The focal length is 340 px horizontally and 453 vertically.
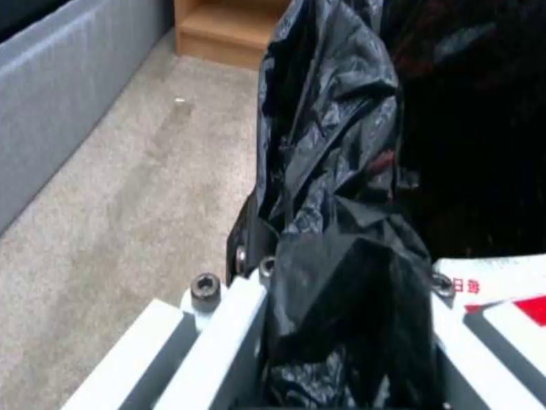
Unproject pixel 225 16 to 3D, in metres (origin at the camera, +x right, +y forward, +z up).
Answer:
(-0.144, 0.999, 0.428)

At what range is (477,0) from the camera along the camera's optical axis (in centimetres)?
16.2

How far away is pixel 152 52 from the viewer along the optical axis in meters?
0.947

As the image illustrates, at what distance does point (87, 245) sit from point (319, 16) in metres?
0.517

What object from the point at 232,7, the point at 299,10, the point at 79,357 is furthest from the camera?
the point at 232,7

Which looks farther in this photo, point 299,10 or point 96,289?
point 96,289

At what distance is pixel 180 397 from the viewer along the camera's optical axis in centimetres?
6.1

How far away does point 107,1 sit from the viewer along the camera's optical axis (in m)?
0.672

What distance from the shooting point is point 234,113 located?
0.809 m

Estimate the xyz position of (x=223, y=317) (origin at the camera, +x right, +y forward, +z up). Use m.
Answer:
(-0.011, 0.078, -0.019)

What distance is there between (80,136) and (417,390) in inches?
28.62

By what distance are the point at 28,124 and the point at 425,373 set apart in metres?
0.628

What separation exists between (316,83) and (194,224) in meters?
0.497

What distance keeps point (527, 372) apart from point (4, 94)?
0.612 metres

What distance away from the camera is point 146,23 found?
0.868 meters

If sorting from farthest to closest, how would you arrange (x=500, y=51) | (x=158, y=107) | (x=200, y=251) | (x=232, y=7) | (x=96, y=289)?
(x=232, y=7) → (x=158, y=107) → (x=200, y=251) → (x=96, y=289) → (x=500, y=51)

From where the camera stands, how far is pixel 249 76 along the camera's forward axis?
92.8 cm

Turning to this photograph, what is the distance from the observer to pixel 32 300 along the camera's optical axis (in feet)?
1.481

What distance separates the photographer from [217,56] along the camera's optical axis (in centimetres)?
95.8

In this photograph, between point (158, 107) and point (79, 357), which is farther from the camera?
point (158, 107)

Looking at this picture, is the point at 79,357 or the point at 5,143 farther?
the point at 5,143

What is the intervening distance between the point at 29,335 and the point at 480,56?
0.521 meters

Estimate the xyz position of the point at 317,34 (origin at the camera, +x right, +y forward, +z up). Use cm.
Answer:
(1.6, 11.6, 4.5)
